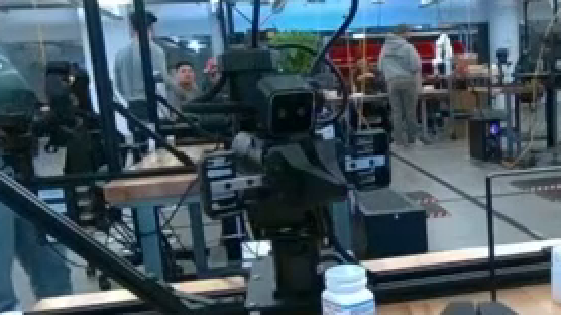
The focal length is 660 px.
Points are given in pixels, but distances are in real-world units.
direct distance point (376, 211)–point (134, 196):
0.68 meters.
3D dist point (116, 257) to point (440, 118):
4.26 meters.
nearer item, point (307, 134) vs point (545, 219):
Point (307, 134).
point (134, 196) depth (from camera):
1.70 meters.
dist point (505, 134) to point (545, 219):
1.14 meters.
point (116, 257) range from camera:
0.77 meters.
